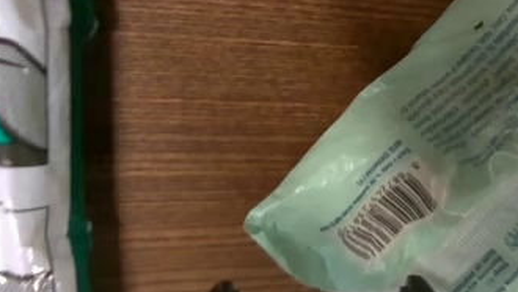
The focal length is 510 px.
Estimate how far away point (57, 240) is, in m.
0.108
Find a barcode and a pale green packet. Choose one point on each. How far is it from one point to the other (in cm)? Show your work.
Barcode: pixel (402, 204), depth ~ 11.9 cm
Pale green packet: pixel (503, 151), depth ~ 11.9 cm
Gap in the image plane ~ 2.7 cm
Depth gap = 11.9 - 11.9 = 0.0 cm
Distance = sqrt(gap in the image plane**2 + depth gap**2) = sqrt(2.7**2 + 0.0**2) = 2.7 cm
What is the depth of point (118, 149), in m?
0.120
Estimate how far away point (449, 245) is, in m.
0.126
